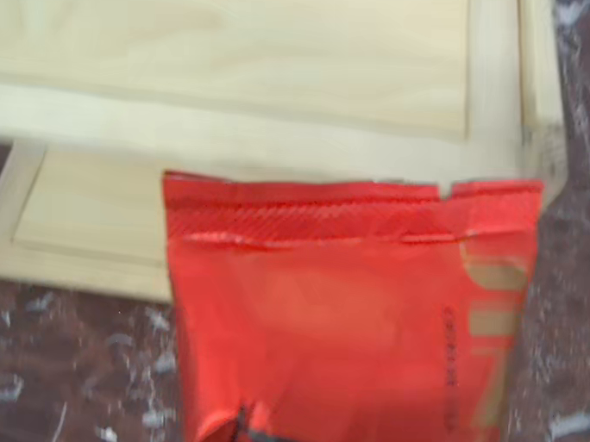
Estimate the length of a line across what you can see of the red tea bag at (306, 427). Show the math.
Real span: about 4.2 cm
Opposite edges: (184, 425), (499, 431)
Apparent span = sqrt((499 - 184)^2 + (431 - 425)^2) = 315 px
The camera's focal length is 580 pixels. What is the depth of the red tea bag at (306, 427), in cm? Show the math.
Distance = focal length * real span / apparent span = 580 * 4.2 / 315 = 7.7 cm
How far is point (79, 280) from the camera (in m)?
0.371
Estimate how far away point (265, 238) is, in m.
0.079
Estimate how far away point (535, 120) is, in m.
0.193
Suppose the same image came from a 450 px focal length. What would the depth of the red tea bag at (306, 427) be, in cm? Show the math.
Distance = focal length * real span / apparent span = 450 * 4.2 / 315 = 6.0 cm
